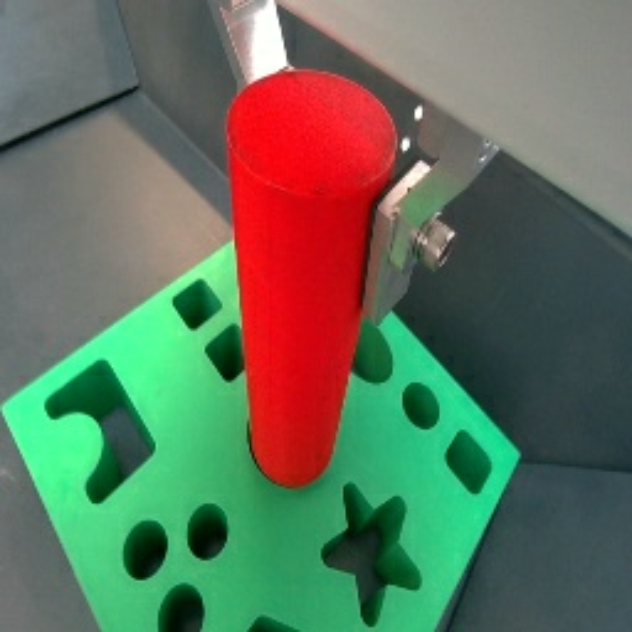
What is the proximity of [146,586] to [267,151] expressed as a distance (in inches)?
6.80

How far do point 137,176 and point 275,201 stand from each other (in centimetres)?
33.7

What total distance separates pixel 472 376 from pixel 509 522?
0.084 metres

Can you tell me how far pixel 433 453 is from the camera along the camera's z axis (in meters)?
0.248

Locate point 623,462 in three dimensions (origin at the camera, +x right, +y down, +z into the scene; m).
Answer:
(0.214, 0.075, 0.260)

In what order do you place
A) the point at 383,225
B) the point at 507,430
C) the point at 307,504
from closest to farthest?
the point at 383,225 < the point at 307,504 < the point at 507,430

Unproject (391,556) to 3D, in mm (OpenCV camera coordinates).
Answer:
(50, 109, 231)

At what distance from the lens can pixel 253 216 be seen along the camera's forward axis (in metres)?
0.117

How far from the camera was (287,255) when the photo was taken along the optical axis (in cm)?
11.8

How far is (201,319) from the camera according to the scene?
30.4cm

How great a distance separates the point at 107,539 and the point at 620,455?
323 millimetres

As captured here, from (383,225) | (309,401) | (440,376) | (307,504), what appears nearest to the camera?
(383,225)

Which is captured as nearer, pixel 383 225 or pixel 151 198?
pixel 383 225

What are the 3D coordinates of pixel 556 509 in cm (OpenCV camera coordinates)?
(17.1, 10.1, 26.4)

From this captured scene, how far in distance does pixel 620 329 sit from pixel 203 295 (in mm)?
279

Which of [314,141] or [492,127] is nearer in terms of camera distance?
[492,127]

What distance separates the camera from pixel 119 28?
17.37 inches

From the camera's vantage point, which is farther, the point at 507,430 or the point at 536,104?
the point at 507,430

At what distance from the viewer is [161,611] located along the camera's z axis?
19.0 cm

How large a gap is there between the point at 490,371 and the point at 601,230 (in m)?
0.107

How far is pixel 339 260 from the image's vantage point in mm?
121

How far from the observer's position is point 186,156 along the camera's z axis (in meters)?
0.415

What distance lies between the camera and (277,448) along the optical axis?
0.190m
